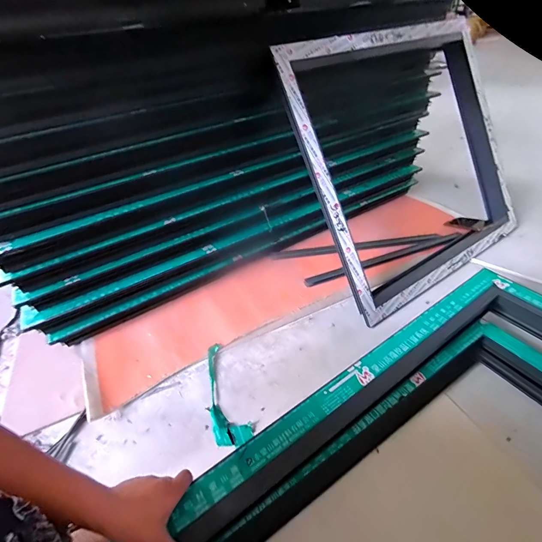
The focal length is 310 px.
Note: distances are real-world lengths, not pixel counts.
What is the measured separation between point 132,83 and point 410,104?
2.963 feet

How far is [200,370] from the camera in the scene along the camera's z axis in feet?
2.458

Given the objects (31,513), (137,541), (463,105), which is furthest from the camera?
(463,105)

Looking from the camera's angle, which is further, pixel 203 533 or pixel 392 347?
pixel 392 347

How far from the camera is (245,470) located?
0.454 metres

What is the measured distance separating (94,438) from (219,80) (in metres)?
0.811

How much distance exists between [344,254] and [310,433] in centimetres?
42.6

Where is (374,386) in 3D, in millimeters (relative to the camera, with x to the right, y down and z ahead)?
(185, 206, 545)

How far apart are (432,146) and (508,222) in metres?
0.761

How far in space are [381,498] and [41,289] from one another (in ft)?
2.859

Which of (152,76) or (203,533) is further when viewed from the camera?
(152,76)

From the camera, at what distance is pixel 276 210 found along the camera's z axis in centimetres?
98.9

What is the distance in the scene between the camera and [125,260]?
78.9 cm

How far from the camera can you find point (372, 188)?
3.832ft

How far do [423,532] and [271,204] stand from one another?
834 millimetres

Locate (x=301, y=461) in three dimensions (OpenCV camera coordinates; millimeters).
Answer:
(48, 301, 484)

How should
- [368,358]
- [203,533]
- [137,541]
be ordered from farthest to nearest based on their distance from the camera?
[368,358] > [203,533] > [137,541]

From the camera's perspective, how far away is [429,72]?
1.045 m

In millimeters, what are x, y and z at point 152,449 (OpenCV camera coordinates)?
(-239, 361, 621)

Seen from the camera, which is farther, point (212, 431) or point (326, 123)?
point (326, 123)

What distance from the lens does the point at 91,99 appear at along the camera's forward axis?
56.6 cm

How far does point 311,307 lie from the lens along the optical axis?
2.899 ft

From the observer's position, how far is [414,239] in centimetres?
106.1
